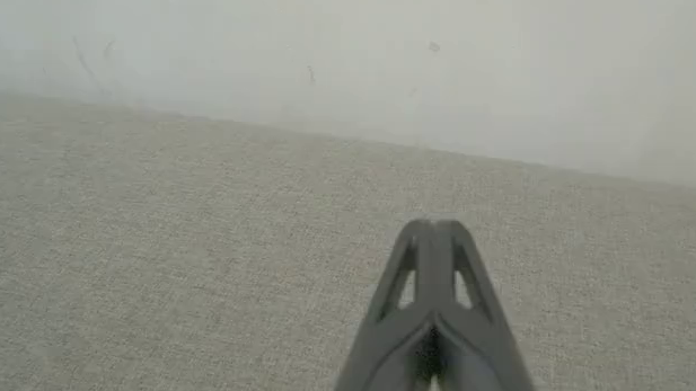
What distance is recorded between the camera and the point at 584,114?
1.682ft

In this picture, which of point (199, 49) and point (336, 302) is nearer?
point (336, 302)

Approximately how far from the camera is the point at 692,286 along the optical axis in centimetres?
30.7

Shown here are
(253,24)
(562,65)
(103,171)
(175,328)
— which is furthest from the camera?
(253,24)

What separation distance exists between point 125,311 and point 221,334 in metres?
0.052

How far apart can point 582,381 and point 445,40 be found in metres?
0.348

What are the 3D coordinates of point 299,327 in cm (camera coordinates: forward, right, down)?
(28.6, -2.3, 6.5)

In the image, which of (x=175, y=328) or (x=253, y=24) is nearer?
(x=175, y=328)

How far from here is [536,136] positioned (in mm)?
542

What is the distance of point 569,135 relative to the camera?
1.740ft

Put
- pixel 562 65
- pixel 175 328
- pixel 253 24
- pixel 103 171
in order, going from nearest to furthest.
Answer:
1. pixel 175 328
2. pixel 103 171
3. pixel 562 65
4. pixel 253 24

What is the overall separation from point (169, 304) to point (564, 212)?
0.821 ft

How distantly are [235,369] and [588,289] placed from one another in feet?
0.635

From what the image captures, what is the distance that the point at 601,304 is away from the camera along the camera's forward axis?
0.296 meters

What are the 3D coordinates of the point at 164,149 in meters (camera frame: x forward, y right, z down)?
(0.435, -0.134, -0.035)

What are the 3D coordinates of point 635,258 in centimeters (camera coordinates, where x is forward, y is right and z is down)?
(32.9, 18.0, 4.1)

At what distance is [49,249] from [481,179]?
0.273 metres

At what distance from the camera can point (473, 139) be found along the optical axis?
22.22 inches

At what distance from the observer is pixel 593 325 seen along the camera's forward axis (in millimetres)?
284

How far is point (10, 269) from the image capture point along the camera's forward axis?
324 mm

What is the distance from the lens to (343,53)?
0.550m

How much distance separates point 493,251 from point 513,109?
24.5 centimetres
